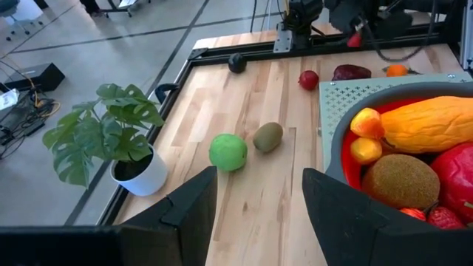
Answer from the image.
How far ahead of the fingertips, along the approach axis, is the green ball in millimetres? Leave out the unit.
333

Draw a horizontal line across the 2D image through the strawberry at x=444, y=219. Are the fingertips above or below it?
above

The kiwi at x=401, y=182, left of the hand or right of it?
right

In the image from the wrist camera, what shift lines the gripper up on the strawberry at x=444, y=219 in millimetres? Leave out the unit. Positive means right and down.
+167, +82

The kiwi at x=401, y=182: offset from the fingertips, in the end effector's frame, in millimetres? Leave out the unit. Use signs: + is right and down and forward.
+133, +54, +86

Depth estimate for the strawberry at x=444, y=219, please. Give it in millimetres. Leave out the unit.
203

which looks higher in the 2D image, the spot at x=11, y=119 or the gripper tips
the spot at x=11, y=119

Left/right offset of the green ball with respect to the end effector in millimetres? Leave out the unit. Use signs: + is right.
-29

